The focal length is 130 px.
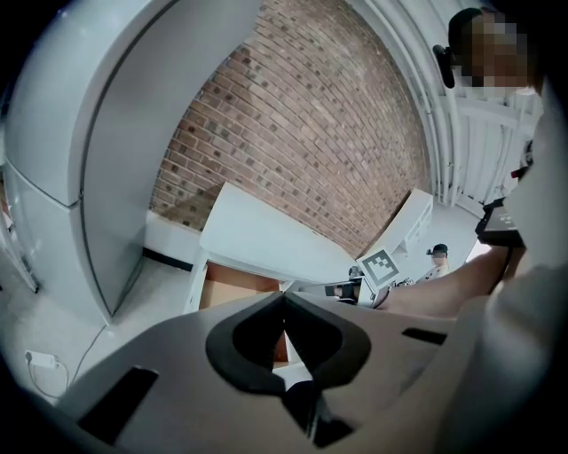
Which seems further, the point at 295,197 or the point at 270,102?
the point at 295,197

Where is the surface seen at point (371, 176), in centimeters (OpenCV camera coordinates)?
(81.4, -47.3, 106.2)

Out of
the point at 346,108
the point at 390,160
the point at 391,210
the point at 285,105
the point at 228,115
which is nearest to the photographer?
the point at 228,115

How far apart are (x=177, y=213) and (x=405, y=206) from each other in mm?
2340

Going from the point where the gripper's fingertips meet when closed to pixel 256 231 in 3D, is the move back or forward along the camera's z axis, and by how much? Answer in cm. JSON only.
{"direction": "forward", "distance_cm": 34.8}

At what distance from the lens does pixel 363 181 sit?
106.4 cm

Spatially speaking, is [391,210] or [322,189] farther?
[391,210]

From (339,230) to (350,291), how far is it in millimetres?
1153

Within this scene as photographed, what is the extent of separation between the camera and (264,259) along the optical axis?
13.57 inches

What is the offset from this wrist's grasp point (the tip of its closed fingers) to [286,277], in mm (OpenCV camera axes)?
(4, 123, 346)

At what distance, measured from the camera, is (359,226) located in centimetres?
136.4

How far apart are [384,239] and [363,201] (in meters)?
0.702

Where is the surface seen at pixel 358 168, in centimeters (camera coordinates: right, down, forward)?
(62.4, -49.3, 97.7)

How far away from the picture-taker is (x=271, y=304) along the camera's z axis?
8.9cm

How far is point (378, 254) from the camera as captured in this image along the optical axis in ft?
0.701

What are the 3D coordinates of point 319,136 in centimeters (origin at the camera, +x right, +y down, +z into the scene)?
(24.3, -60.1, 76.7)

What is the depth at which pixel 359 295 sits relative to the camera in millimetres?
191

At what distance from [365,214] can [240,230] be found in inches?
53.25

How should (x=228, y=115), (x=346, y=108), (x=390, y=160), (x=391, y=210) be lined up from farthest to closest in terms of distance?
(x=391, y=210) > (x=390, y=160) > (x=346, y=108) > (x=228, y=115)

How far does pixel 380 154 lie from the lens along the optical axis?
0.972 m

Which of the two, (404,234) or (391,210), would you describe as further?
(391,210)

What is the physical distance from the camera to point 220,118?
56.1 centimetres

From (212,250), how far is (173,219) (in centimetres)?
75.0

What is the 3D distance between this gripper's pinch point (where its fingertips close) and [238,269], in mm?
333

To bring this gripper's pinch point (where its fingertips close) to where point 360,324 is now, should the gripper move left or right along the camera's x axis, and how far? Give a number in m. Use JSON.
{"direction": "right", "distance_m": 0.033}

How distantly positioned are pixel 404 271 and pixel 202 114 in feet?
11.158

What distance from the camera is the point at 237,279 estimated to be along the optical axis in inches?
17.73
